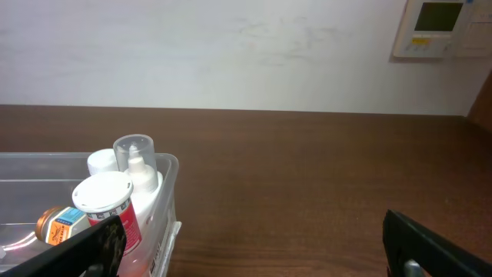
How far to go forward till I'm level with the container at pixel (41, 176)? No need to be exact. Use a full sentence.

The approach-axis offset between the TCP and the container at pixel (41, 176) is 154 mm.

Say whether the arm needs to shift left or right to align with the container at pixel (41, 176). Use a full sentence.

To bring the tool in line with the container at pixel (41, 176), nudge it left.

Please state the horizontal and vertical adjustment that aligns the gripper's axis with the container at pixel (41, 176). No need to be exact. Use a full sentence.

Aligning the claw with the container at pixel (41, 176) in the tool frame takes 221 mm to the left and 80 mm down.

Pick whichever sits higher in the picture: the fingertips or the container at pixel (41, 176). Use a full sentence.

In the picture, the container at pixel (41, 176) appears higher than the fingertips.

